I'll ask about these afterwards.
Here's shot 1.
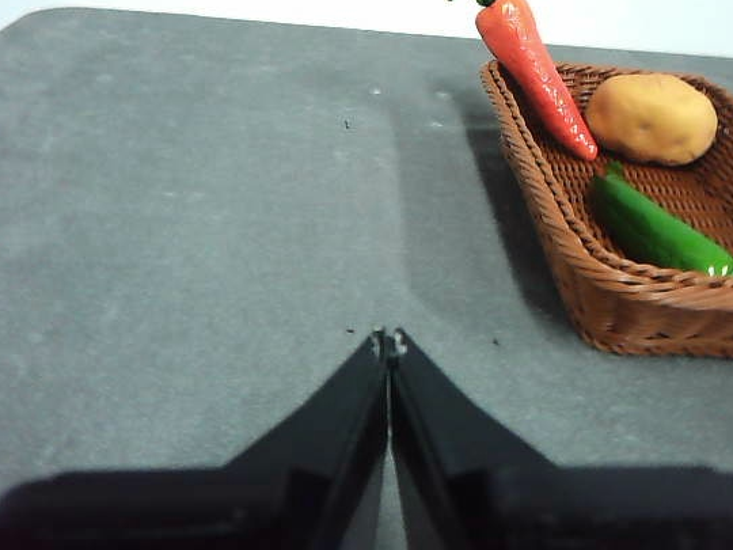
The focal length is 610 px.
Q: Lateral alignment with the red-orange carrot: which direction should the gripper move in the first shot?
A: right
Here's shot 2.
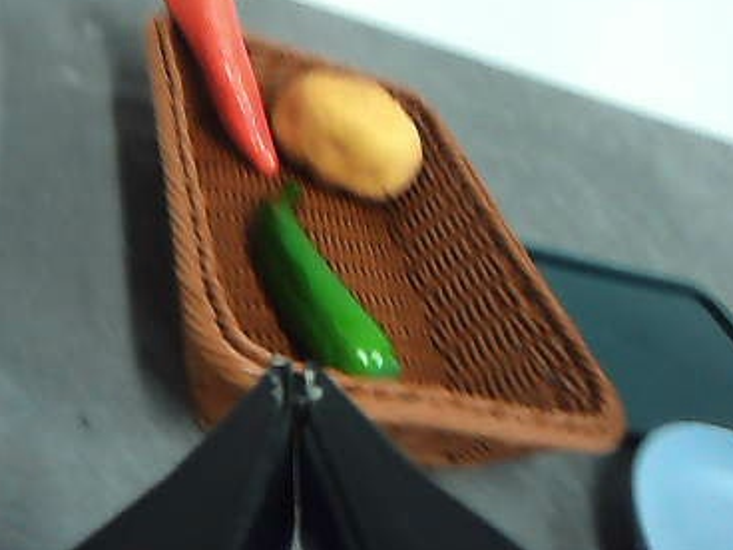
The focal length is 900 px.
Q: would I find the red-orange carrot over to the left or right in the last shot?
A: left
